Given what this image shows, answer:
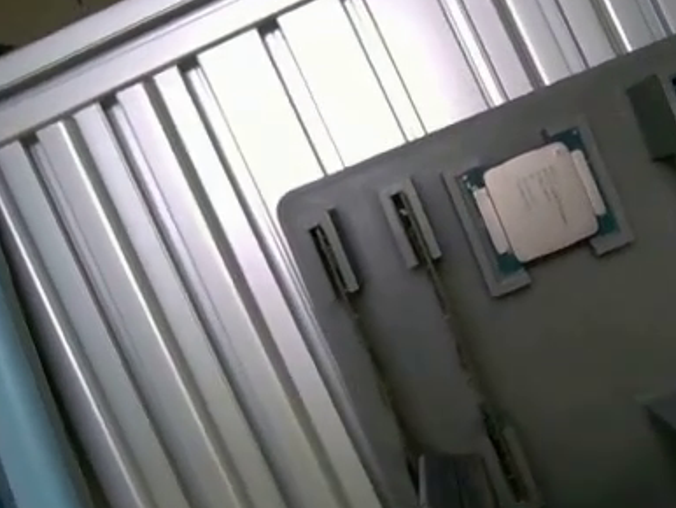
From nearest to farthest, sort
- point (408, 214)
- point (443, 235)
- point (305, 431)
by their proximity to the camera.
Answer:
point (408, 214), point (443, 235), point (305, 431)

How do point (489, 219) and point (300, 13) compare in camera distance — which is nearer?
point (489, 219)

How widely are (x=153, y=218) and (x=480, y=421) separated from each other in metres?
0.17

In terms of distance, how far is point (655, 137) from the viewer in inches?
10.83

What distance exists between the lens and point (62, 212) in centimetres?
32.7

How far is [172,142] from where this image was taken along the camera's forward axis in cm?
31.8

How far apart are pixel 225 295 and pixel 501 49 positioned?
0.546 ft

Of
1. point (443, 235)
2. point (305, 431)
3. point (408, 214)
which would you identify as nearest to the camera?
point (408, 214)

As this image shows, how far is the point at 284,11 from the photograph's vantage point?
1.020 ft

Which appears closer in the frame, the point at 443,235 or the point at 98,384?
the point at 443,235

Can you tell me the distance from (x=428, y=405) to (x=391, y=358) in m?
0.03

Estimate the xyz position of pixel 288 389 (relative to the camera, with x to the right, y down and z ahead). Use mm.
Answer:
(-22, 61, 319)

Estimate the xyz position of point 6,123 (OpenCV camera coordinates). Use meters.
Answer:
(-0.151, -0.060, 0.324)

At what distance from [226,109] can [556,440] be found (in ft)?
0.68

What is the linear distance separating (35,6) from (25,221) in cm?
110.2

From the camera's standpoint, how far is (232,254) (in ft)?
1.04

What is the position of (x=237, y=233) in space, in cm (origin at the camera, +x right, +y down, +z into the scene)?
(-4.5, -0.9, 31.7)

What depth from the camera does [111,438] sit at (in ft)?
1.07

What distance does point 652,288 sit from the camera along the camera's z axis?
0.29 metres

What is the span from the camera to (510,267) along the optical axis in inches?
11.33

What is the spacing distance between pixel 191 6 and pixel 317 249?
13.0 cm

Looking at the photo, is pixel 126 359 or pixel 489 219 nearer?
pixel 489 219

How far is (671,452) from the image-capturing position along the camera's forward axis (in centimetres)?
29.3
